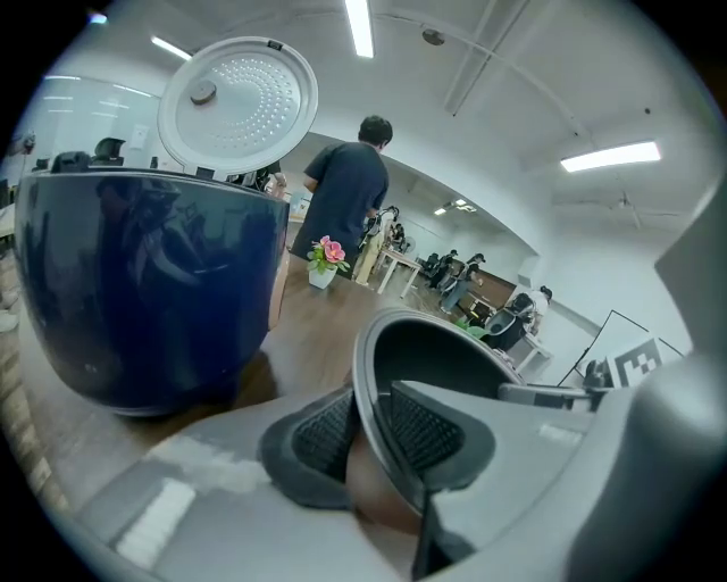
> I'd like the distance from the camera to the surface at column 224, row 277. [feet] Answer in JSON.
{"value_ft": 0.3}
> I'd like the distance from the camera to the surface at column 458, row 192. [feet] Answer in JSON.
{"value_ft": 7.6}
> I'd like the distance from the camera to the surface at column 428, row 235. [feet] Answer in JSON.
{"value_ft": 17.7}
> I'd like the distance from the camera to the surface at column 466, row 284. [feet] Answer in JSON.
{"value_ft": 12.0}
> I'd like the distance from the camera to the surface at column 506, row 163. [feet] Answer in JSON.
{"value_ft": 6.5}
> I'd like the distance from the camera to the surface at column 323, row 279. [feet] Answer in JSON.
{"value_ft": 1.6}
